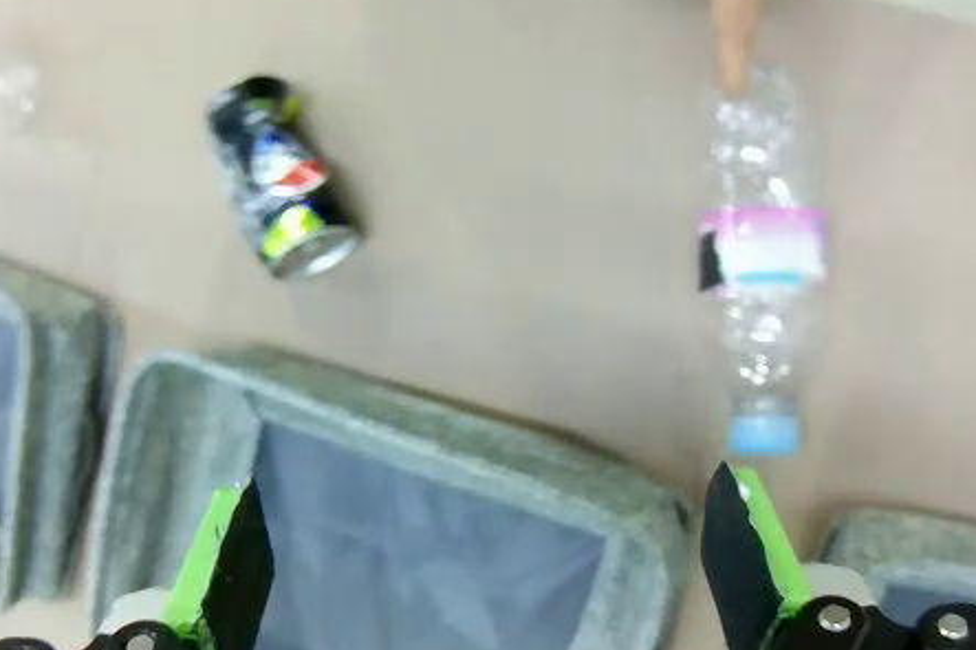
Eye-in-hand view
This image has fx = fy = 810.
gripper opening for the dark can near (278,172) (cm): 5.5
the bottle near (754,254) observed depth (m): 0.313
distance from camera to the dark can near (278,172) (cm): 41.9
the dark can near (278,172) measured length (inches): 4.5
